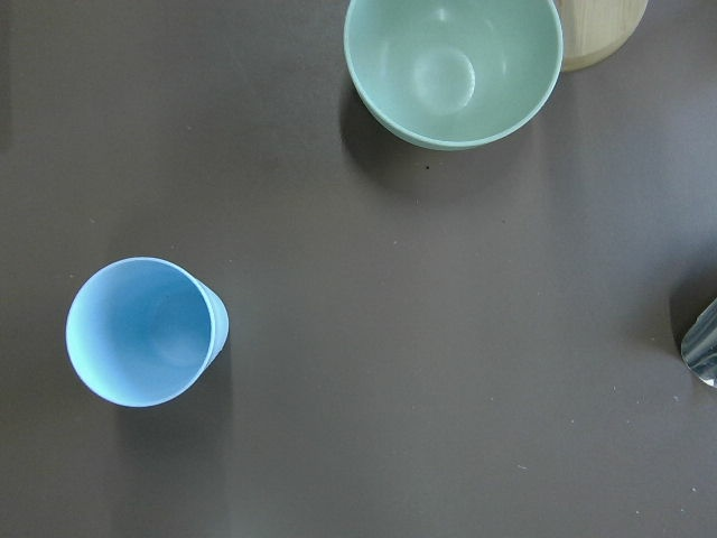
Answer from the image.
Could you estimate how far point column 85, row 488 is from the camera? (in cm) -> about 34.1 cm
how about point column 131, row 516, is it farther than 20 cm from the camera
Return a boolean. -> true
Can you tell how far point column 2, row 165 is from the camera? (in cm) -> about 35.6 cm
